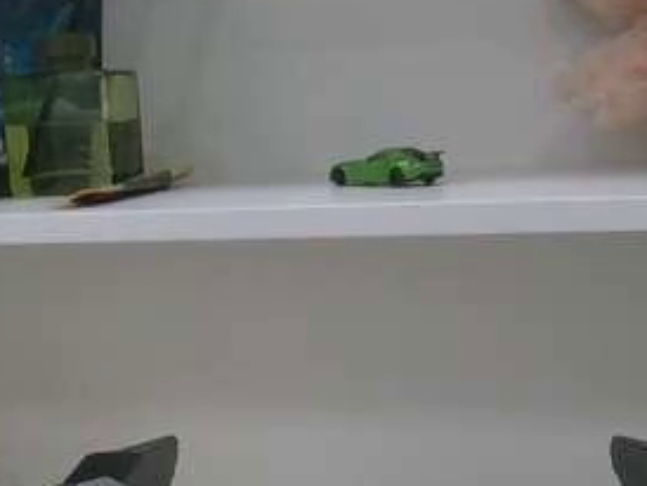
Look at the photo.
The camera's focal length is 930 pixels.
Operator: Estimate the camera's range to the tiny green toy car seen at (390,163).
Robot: ~0.60 metres
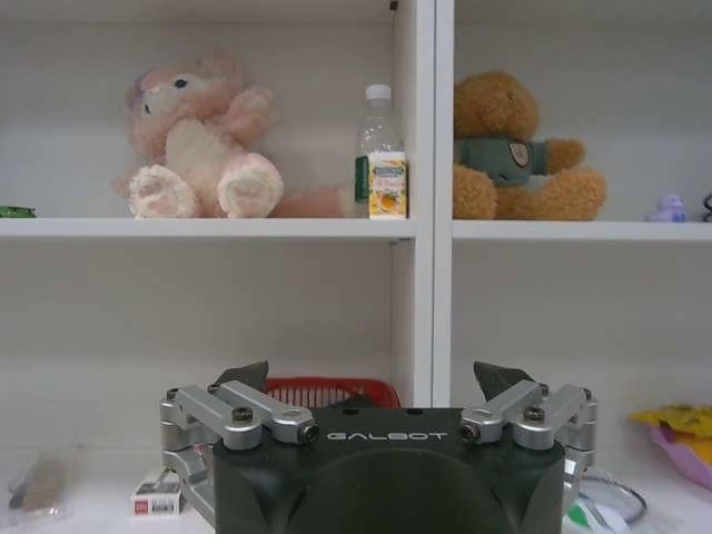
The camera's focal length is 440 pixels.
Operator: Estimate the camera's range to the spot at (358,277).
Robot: ~0.69 metres
